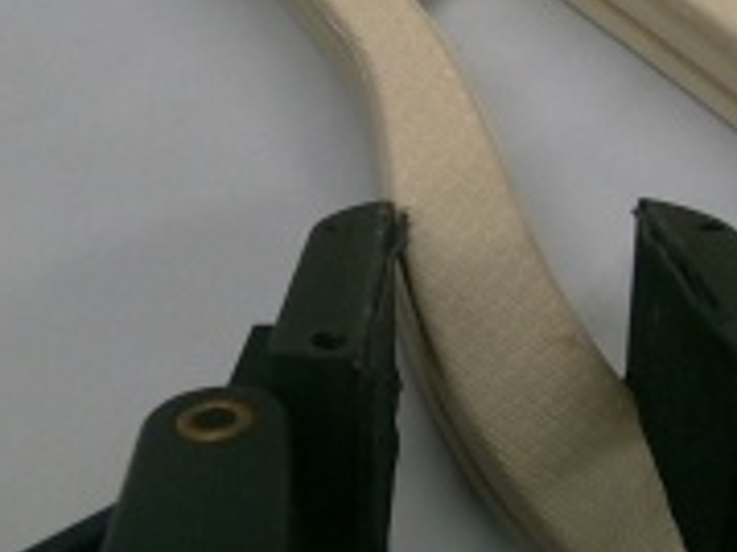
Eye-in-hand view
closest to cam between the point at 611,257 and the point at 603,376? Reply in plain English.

The nearer one is the point at 603,376.

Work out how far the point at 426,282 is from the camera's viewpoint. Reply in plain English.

9.6 cm, roughly.

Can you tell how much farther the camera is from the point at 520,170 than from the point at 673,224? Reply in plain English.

By about 3.5 cm.

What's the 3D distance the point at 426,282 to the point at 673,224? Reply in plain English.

Best guess: 2.6 cm.

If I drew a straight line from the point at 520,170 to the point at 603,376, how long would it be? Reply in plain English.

Just about 3.8 cm.

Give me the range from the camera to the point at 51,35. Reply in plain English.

I'd estimate 12.4 cm.

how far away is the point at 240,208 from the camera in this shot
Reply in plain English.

12.1 cm.

